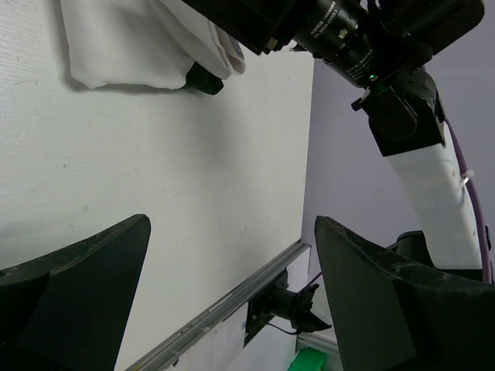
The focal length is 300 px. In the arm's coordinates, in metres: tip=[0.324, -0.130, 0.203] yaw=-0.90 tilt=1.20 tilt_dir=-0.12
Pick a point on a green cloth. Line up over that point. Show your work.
Green cloth: pixel (199, 80)
Going straight down, the gripper lands at: (27, 190)
Offset right in the image ≈ 0.181 m
Offset up in the image ≈ 0.108 m
Image right, in the arm's axes = (cos(yaw), sin(yaw)) = (cos(-0.90), sin(-0.90)) = (0.622, -0.783)
Image up, in the arm's axes = (-sin(yaw), cos(yaw)) = (0.783, 0.622)
Move = offset right × image right + offset up × image up = 0.181 × (0.622, -0.783) + 0.108 × (0.783, 0.622) = (0.197, -0.075) m
New position = tip + move = (0.324, -0.130) + (0.197, -0.075) = (0.521, -0.205) m
Distance to move = √(0.197² + (-0.075)²) = 0.211 m
Lined up before moving (within 0.02 m)? 0.211 ≥ 0.02, so no
